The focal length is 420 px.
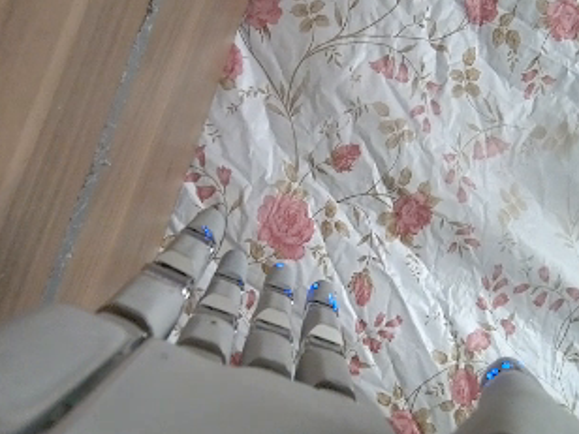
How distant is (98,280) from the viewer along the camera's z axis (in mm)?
359

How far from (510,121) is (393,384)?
375mm

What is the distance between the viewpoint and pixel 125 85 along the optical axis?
29.7 cm

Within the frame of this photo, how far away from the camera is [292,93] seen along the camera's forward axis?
577 mm

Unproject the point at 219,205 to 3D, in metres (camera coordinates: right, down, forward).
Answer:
(-0.088, -0.011, 0.552)

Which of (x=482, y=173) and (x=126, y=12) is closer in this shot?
(x=126, y=12)

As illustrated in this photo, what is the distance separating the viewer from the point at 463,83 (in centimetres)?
58.5

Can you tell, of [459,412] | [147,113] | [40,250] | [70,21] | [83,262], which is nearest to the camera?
[70,21]

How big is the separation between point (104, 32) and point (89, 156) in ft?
0.225

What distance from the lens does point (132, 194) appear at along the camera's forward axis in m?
0.375

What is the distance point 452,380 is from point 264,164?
14.66 inches

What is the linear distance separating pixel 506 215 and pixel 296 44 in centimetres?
35.9

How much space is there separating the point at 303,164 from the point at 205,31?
19.7cm

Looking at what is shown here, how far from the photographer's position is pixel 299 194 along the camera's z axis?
0.568 meters

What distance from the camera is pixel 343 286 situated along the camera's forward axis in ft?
1.814

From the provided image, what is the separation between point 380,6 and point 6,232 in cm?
51.9

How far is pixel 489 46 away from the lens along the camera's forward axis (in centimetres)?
58.6

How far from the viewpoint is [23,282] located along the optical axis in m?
0.244

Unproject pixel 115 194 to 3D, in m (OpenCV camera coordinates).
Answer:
(-0.132, -0.014, 0.336)

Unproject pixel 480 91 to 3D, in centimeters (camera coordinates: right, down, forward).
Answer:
(26.5, -15.8, 58.6)

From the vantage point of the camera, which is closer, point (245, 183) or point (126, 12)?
point (126, 12)

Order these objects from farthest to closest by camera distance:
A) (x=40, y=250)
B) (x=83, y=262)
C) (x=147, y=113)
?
(x=147, y=113) > (x=83, y=262) > (x=40, y=250)
